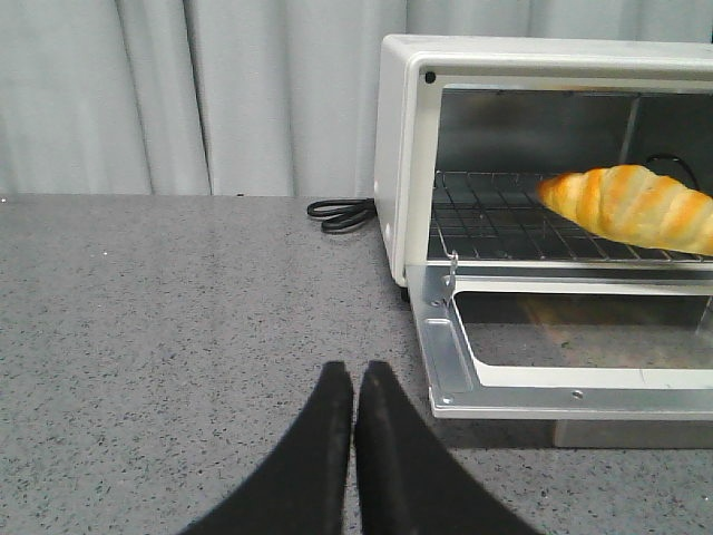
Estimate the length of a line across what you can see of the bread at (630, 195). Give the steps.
True size: about 5.9 cm
Opposite edges: (619, 241), (638, 166)
Apparent size = sqrt((638 - 619)^2 + (241 - 166)^2) = 77 px
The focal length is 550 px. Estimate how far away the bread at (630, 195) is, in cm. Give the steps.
Depth = focal length * true size / apparent size = 550 * 5.9 / 77 = 42.1 cm
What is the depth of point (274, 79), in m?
0.647
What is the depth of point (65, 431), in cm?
32.9
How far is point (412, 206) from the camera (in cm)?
41.9
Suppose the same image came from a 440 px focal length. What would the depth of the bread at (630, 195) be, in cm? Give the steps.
Depth = focal length * true size / apparent size = 440 * 5.9 / 77 = 33.7 cm
